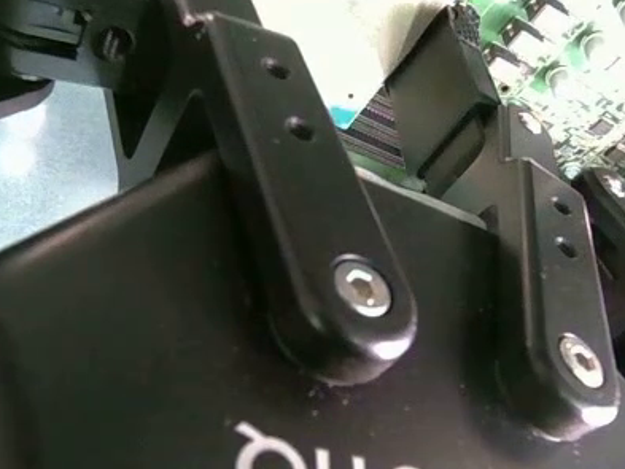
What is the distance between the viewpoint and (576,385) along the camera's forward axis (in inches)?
3.12

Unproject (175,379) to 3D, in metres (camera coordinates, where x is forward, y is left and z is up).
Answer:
(0.063, 0.014, -0.015)

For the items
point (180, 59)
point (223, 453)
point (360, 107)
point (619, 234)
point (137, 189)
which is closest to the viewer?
point (223, 453)

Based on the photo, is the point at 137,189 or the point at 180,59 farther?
the point at 180,59

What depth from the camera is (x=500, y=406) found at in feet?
0.266

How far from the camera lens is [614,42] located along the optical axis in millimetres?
206

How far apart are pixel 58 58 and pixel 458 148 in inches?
3.30

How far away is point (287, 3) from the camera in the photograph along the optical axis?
150 mm

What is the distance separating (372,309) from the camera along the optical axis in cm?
7.2

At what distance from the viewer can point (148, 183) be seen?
8.2cm

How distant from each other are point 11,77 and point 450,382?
89 mm

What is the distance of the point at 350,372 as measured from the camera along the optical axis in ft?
0.226

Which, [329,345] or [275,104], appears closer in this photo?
[329,345]

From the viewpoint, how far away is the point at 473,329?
89 mm

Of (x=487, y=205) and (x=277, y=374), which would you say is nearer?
(x=277, y=374)

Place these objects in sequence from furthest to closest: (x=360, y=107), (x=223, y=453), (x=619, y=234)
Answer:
(x=360, y=107)
(x=619, y=234)
(x=223, y=453)

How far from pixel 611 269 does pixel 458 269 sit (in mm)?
49

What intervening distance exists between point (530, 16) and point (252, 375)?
0.561 ft

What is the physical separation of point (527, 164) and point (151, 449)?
87 mm

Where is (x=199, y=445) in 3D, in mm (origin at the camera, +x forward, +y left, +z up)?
(59, 11, -20)

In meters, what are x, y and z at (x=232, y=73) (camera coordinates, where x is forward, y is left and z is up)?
(0.091, 0.011, 0.022)

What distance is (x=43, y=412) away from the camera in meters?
0.056
